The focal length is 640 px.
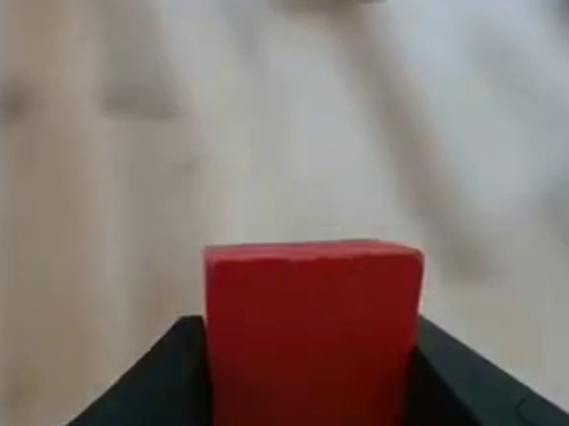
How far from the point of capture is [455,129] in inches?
13.85

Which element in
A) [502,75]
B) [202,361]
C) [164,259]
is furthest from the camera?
[502,75]

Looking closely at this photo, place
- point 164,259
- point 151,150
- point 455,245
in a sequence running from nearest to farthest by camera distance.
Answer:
point 164,259, point 151,150, point 455,245

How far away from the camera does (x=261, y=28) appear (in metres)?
0.348

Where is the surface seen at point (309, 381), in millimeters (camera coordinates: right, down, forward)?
(3, 24, 92)

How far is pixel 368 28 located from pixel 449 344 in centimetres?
31.9

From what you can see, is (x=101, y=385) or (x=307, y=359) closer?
(x=307, y=359)

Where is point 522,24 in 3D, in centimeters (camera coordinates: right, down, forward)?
(16.0, -12.8, 45.5)

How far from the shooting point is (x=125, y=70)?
29.1 centimetres

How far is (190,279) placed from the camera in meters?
0.235

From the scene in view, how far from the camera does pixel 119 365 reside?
204 mm

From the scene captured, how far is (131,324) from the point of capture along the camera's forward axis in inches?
8.46

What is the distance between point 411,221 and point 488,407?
0.741 ft

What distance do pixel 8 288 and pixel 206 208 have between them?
8.5cm

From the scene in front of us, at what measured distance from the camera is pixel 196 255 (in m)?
0.243

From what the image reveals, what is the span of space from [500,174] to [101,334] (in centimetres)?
22.5

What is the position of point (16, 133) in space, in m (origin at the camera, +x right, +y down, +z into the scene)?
(-0.107, -0.032, 0.247)

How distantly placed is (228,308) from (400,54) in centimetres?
31.7

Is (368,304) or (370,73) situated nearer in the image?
(368,304)

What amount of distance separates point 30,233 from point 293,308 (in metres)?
0.162

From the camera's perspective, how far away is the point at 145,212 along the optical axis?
24.6 centimetres

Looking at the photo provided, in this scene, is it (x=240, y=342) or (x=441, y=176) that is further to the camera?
(x=441, y=176)

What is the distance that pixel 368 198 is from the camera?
0.970ft
